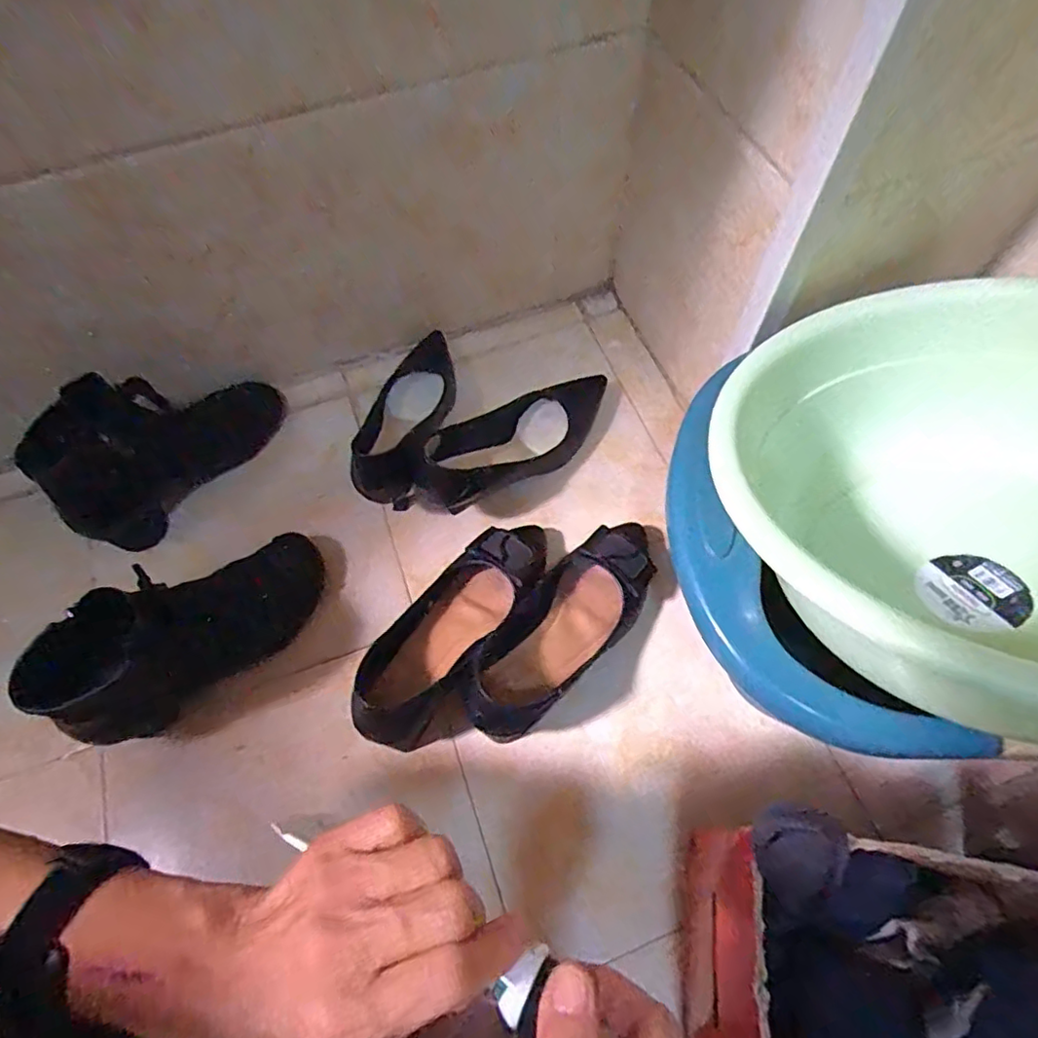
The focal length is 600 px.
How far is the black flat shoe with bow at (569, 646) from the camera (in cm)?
53.6
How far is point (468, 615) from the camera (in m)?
0.519
